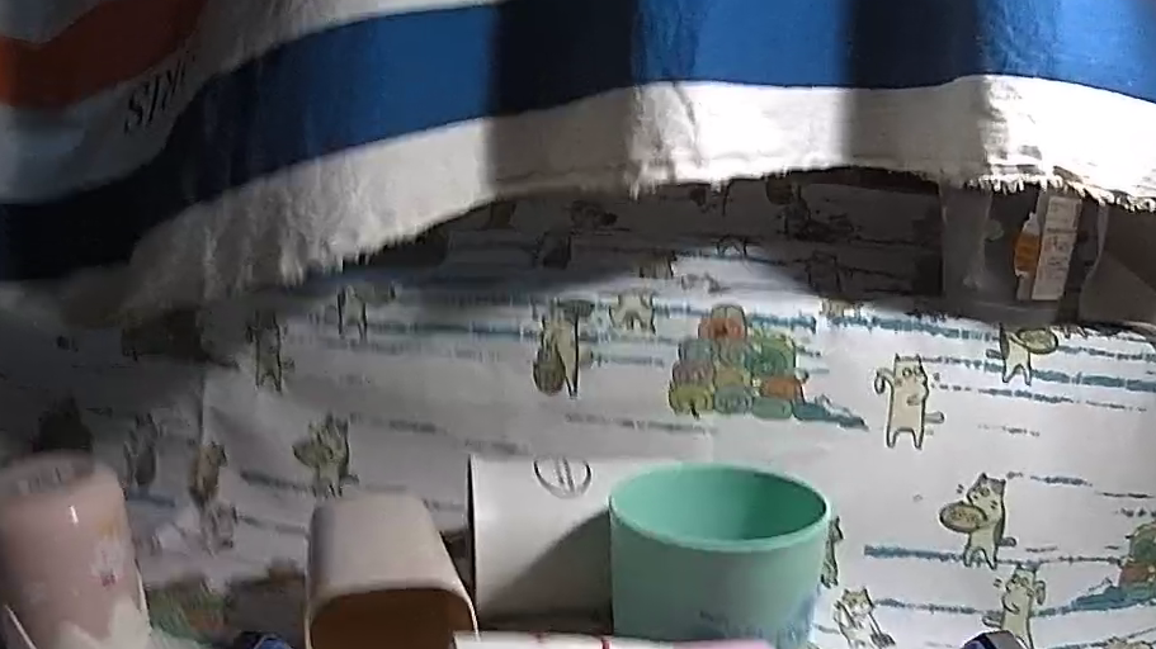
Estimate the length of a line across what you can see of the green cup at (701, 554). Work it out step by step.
Actual size ≈ 8.3 cm
Edges: (610, 540), (820, 572)
Size in pixels = √((820 − 610)² + (572 − 540)²) = 212 px
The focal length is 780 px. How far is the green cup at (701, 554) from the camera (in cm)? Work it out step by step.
Depth = focal length × actual size / size in pixels = 780 × 8.3 / 212 = 30.5 cm
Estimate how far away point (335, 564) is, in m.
0.291
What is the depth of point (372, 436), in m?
0.463
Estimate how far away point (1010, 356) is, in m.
0.404
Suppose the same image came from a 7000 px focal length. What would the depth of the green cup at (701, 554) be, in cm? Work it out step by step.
Depth = focal length × actual size / size in pixels = 7000 × 8.3 / 212 = 274.1 cm
